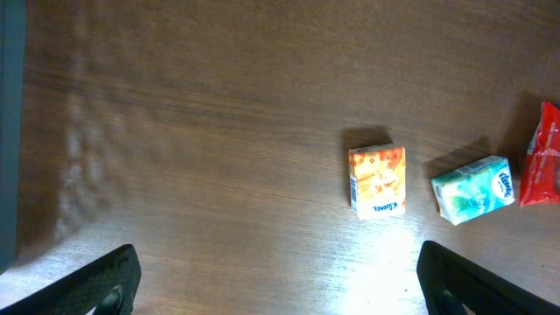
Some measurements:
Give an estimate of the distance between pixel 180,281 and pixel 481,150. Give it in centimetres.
38.9 centimetres.
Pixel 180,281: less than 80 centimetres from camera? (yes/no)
Yes.
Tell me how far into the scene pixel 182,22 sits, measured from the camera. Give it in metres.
0.268 metres.
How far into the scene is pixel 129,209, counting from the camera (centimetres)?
31.5 centimetres.
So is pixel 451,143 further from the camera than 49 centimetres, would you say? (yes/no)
No.
